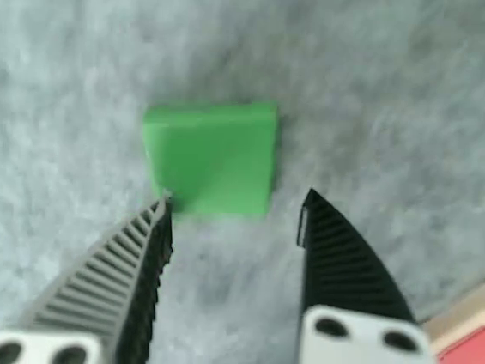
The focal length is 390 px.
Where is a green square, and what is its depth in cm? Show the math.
Position in the image: (211, 155)
Edges: (148, 158), (274, 158)
Size in pixels = 274 - 148 = 126 px
Real size ≈ 3.6 cm
Distance from the camera = focal length × real size / size in pixels = 390 × 3.6 / 126 = 11.1 cm
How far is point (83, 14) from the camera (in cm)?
9.6
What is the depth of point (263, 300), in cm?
16.1
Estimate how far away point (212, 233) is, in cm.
13.9
